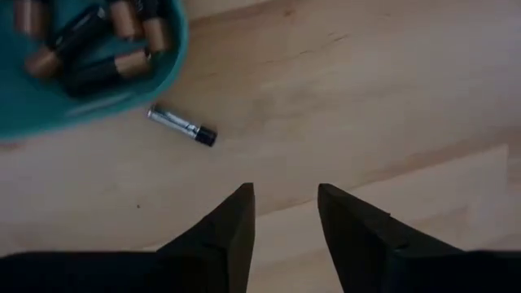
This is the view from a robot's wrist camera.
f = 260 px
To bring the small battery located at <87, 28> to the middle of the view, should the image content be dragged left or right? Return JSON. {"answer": "right"}
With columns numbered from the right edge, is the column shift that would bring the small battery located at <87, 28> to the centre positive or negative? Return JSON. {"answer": "negative"}
